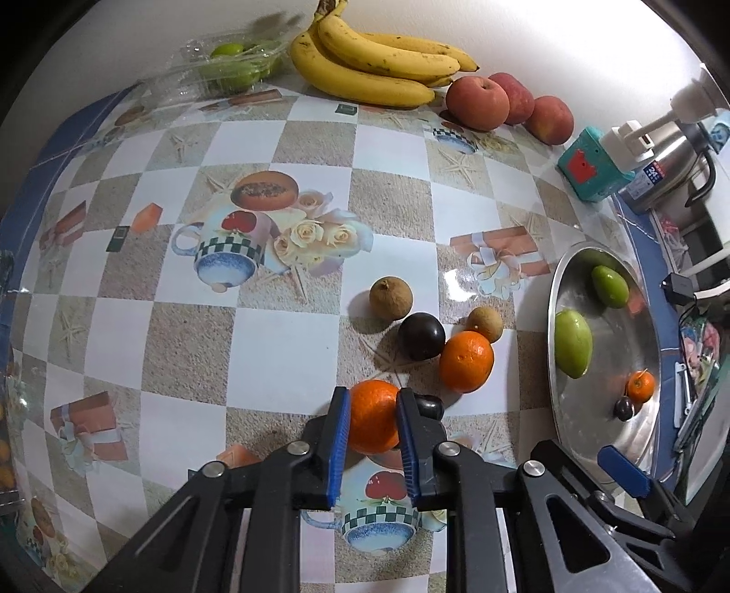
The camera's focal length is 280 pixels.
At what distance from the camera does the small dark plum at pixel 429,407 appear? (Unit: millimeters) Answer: About 148 mm.
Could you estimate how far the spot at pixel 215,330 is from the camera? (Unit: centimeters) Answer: About 15.5 cm.
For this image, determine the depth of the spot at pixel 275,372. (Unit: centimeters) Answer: About 15.6 cm.
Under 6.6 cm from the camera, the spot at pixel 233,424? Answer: No.
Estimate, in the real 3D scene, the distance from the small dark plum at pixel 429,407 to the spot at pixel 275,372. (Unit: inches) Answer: About 3.6 in.
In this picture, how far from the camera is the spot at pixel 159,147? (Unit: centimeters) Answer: About 17.5 cm.
